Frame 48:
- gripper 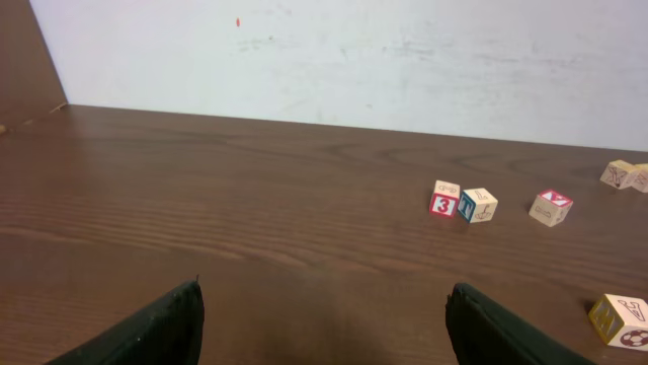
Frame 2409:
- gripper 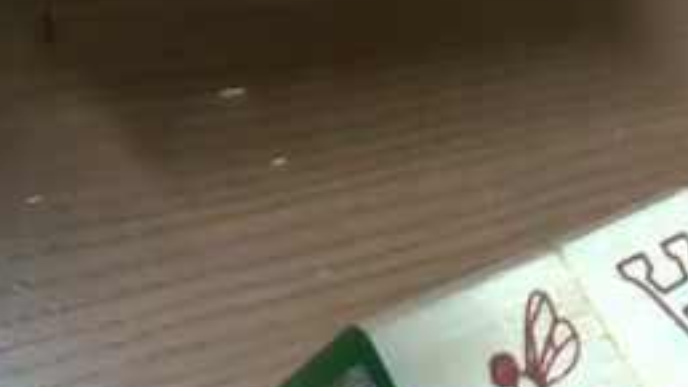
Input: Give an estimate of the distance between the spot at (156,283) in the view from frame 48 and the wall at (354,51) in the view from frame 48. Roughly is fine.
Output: Approximately 434 millimeters.
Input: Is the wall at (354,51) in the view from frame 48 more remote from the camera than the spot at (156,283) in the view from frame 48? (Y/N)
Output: Y
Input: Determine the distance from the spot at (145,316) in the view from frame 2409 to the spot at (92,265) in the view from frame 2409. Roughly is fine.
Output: approx 15 millimeters
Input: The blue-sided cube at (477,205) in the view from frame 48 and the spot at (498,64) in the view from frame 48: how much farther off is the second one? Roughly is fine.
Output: The spot at (498,64) in the view from frame 48 sits 155 millimeters further back.
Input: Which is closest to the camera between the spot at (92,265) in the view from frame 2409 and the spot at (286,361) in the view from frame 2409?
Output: It's the spot at (92,265) in the view from frame 2409.
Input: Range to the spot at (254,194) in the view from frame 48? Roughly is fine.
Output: Close to 417 millimeters.
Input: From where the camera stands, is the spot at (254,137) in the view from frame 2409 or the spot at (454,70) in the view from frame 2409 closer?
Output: The spot at (254,137) in the view from frame 2409, by the look of it.
